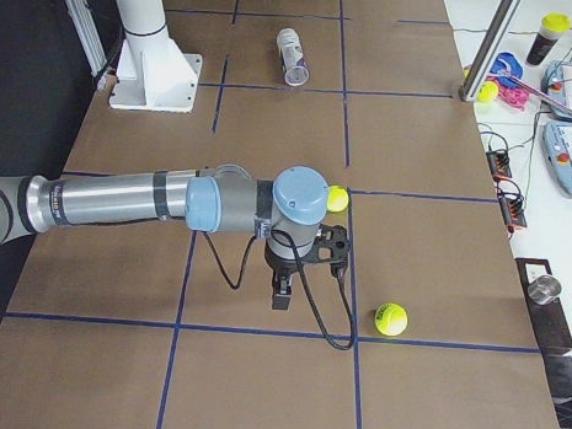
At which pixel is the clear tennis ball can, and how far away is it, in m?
(297, 71), 1.496 m
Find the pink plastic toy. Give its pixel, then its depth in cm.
(509, 94), 157.5 cm
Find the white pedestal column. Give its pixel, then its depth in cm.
(151, 74), 136.9 cm
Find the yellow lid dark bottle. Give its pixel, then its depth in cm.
(551, 27), 156.6 cm
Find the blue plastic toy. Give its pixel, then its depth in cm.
(507, 63), 168.9 cm
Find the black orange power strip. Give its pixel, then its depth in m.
(513, 210), 1.281 m
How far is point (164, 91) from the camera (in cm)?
143.7
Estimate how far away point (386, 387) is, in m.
0.95
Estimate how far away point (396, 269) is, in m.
1.10
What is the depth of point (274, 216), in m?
0.61
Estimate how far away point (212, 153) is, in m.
1.32
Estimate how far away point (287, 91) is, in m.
1.46
